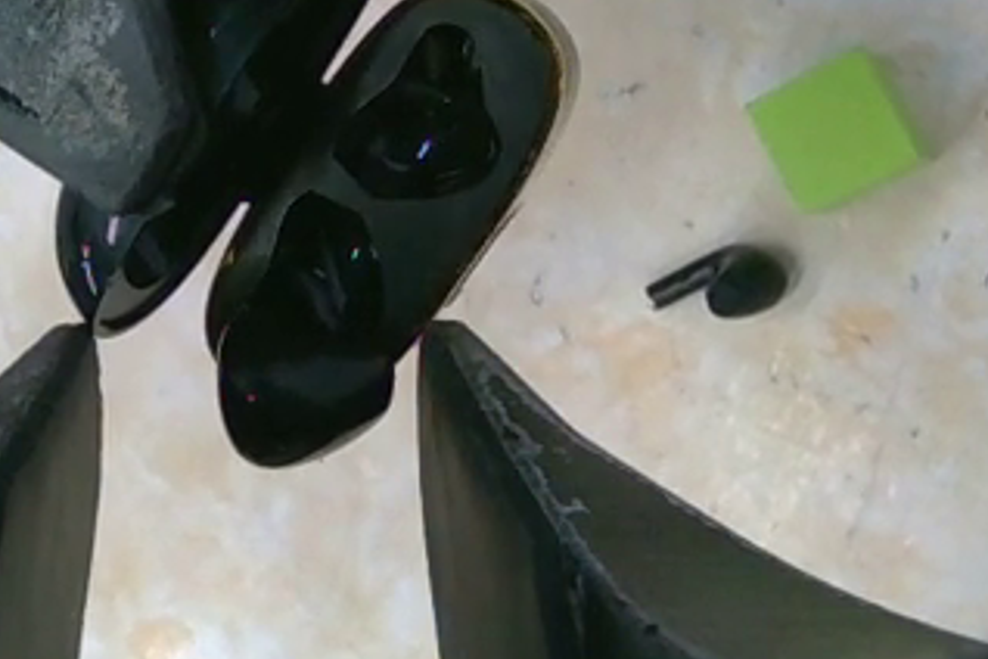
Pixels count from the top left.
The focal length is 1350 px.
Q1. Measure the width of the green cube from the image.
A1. ~0.026 meters

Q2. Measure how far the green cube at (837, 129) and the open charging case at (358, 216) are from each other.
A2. ~0.154 meters

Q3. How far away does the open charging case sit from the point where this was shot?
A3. ~0.145 meters

